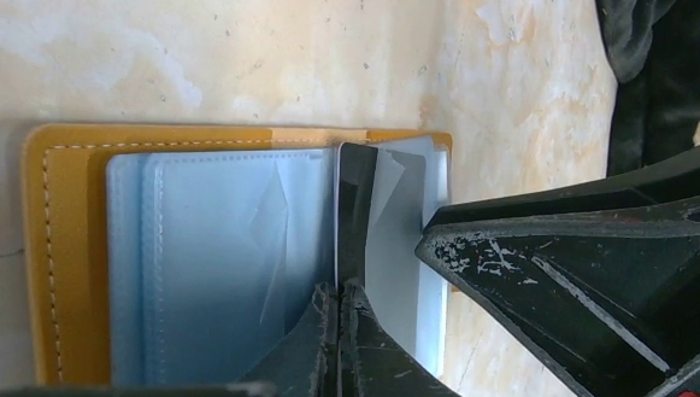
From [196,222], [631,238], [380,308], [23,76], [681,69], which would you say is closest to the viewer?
[23,76]

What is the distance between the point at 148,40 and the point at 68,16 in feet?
0.052

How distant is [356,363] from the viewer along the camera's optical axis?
0.283 ft

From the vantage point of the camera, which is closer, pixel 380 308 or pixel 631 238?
pixel 631 238

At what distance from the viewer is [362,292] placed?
132 millimetres

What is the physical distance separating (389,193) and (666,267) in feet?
0.269

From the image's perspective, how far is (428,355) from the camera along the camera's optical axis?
202mm

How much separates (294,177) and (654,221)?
0.096m

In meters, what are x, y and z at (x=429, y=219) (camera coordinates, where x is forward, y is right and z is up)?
(0.189, 0.029, -0.008)

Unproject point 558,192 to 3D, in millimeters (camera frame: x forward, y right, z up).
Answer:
(170, 67, 2)

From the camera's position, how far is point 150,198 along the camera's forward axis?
0.099m

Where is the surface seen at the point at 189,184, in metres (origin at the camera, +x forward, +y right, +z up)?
(0.106, -0.033, 0.003)

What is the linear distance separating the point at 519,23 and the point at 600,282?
153 millimetres

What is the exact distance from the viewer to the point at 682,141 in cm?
44.2

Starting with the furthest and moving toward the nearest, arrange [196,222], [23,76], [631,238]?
[631,238], [196,222], [23,76]

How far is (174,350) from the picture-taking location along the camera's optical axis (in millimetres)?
105

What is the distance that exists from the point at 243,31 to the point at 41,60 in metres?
0.047

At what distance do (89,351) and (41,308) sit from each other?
0.013 meters

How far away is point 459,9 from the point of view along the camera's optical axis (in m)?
0.209

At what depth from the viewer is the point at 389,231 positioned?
169mm

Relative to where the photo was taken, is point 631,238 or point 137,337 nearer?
point 137,337

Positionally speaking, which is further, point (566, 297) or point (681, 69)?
point (681, 69)

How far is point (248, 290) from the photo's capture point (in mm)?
120
